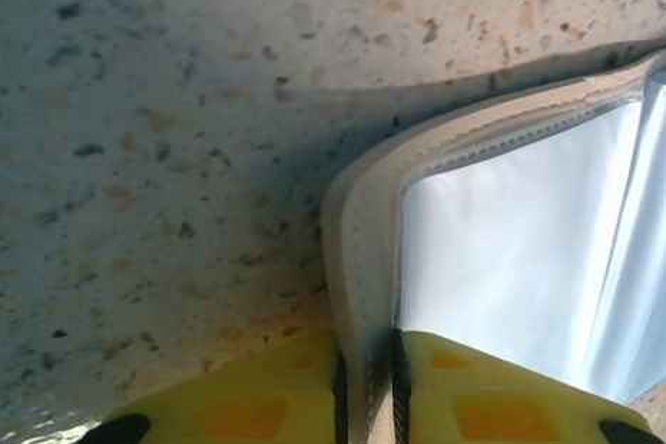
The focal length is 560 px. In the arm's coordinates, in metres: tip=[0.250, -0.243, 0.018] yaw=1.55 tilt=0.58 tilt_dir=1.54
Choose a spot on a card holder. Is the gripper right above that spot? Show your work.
Card holder: at (550, 227)
Spot straight below the gripper: (372, 358)
Error right in the image ≈ 0.040 m
Error up in the image ≈ 0.012 m
Image right, in the arm's axes = (cos(yaw), sin(yaw)) = (cos(1.55), sin(1.55)) = (0.021, 1.000)
Image up, in the arm's axes = (-sin(yaw), cos(yaw)) = (-1.000, 0.021)
Move = error right × image right + error up × image up = 0.040 × (0.021, 1.000) + 0.012 × (-1.000, 0.021) = (-0.011, 0.040) m
Goal = tip + move = (0.250, -0.243) + (-0.011, 0.040) = (0.239, -0.203) m
Length of the move = √((-0.011)² + 0.040²) = 0.041 m
Lined up (within 0.02 m)? 0.041 ≥ 0.02, so no
